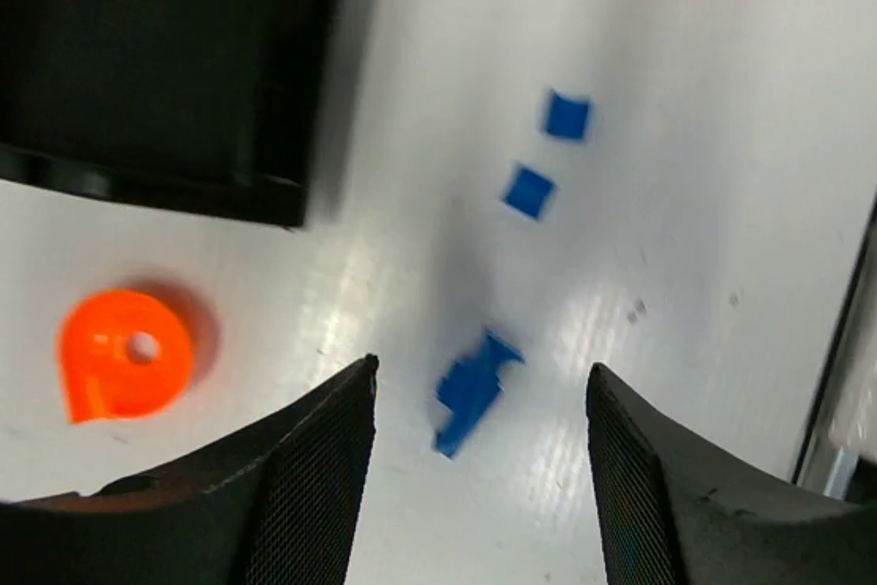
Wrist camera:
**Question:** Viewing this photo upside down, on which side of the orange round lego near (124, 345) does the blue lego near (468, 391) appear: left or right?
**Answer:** left

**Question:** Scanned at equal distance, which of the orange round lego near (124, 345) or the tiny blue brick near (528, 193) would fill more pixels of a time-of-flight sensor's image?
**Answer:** the orange round lego

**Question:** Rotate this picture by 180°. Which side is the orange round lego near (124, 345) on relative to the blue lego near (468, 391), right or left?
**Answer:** right

